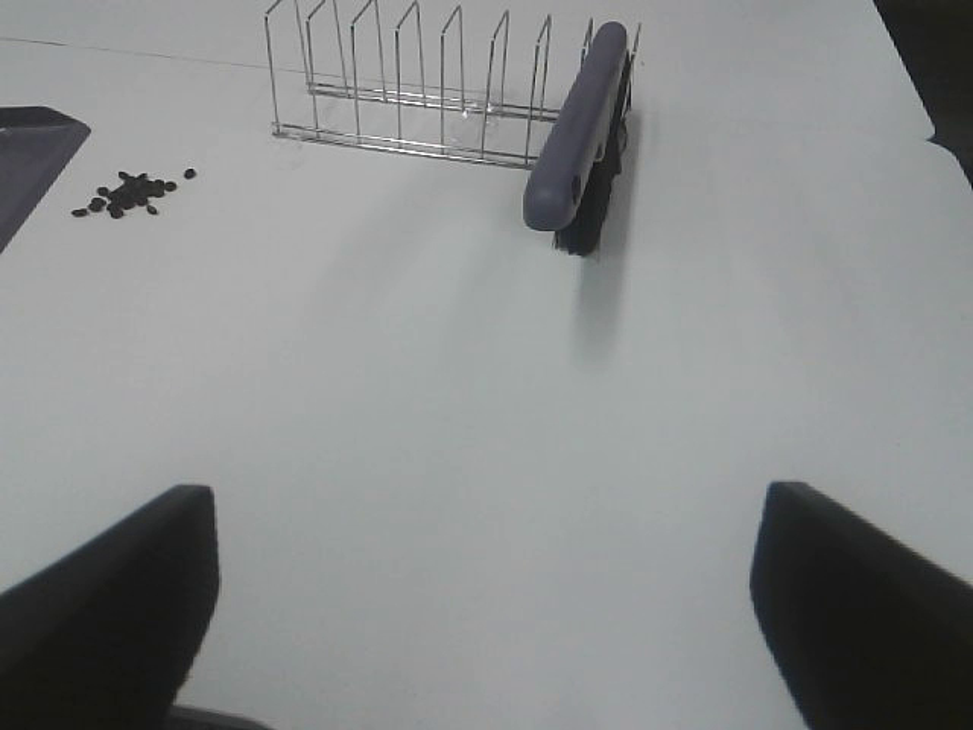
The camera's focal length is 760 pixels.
aligned with the brush at (583,130) within 2.8 cm? (yes/no)
no
How far ahead of the fingertips, along the approach axis, is the brush at (583,130)?
37.0 cm
